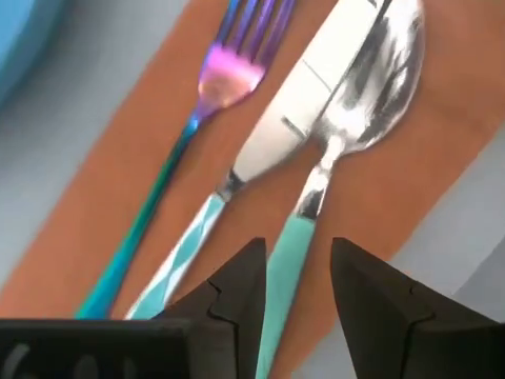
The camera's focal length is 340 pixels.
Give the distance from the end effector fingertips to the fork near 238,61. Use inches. ~3 inches.
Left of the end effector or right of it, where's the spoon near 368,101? Right.
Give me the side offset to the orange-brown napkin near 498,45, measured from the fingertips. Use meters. Right by 0.07 meters.
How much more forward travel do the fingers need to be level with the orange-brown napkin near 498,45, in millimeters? ~29 millimeters.
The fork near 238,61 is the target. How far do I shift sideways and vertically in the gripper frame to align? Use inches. Left by 1 inch, up by 2 inches.
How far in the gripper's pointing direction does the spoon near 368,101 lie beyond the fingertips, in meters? ~0.03 meters.
